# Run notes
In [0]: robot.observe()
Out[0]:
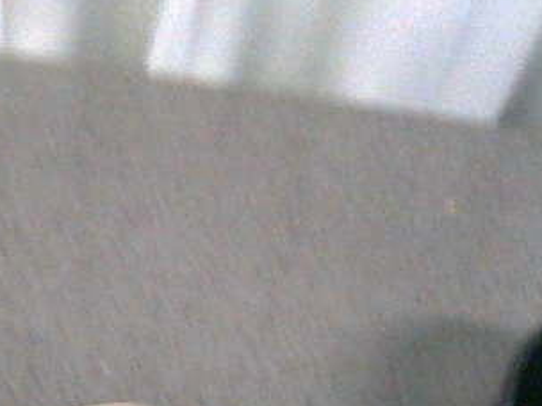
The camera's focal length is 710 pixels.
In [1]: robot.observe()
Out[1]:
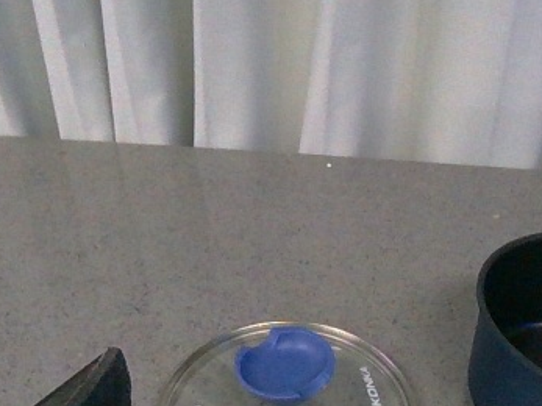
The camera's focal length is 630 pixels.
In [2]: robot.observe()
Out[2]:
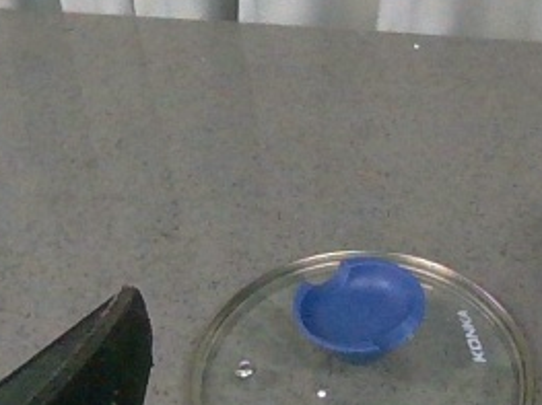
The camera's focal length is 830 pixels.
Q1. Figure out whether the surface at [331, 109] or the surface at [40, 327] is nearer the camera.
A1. The surface at [40, 327].

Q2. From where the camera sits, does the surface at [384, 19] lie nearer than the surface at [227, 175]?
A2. No.

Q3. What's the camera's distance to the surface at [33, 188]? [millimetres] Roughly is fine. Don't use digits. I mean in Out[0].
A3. Four hundred thirty-seven millimetres.

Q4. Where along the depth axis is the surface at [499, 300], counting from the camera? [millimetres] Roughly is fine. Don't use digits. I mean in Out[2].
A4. Four hundred forty-seven millimetres.

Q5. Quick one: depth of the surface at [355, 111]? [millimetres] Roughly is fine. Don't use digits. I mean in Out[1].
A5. Seven hundred nineteen millimetres.

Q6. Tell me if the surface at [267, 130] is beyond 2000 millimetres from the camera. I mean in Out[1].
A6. No.

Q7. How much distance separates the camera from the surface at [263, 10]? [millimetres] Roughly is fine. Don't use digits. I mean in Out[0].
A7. Five hundred forty-nine millimetres.

